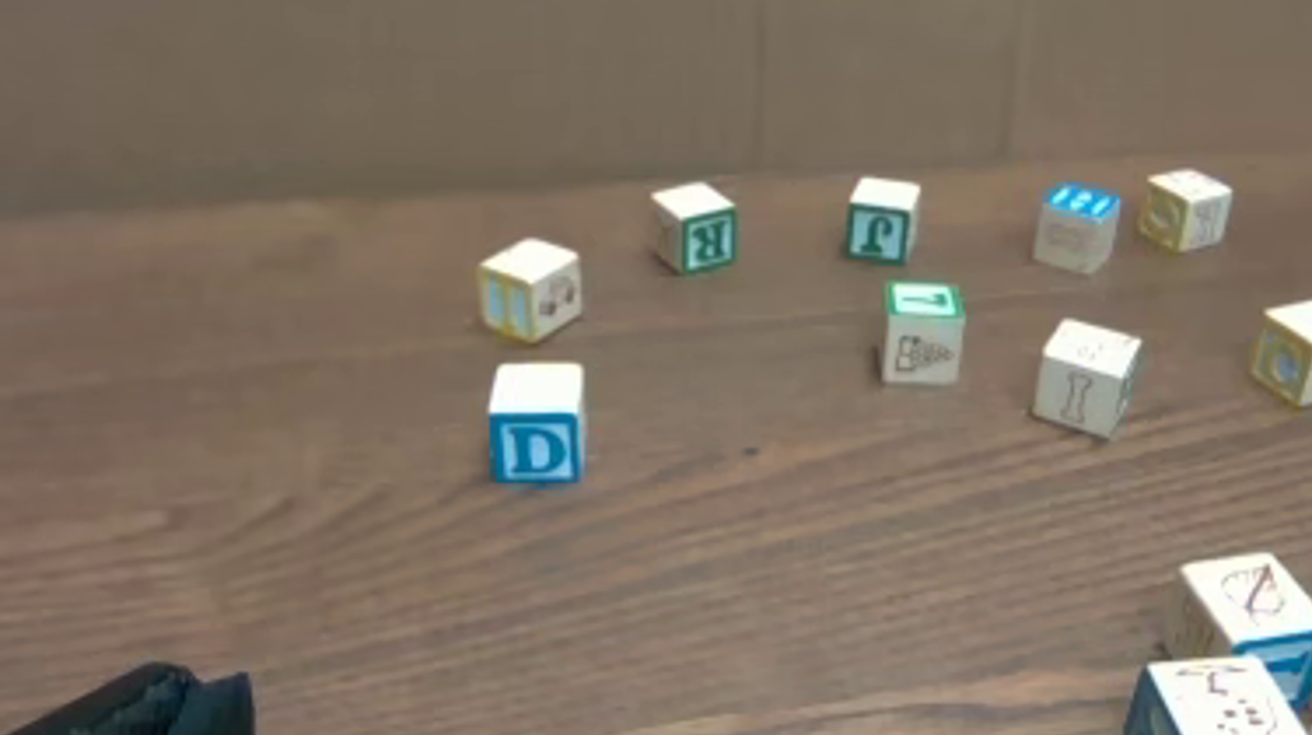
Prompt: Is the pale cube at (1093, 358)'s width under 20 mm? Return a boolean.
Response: false

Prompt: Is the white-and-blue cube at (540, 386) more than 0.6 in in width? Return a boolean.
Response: true

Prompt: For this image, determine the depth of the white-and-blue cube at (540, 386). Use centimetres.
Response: Somewhere near 38.7 cm.

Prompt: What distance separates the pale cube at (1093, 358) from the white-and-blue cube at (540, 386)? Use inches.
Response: About 7.8 in.

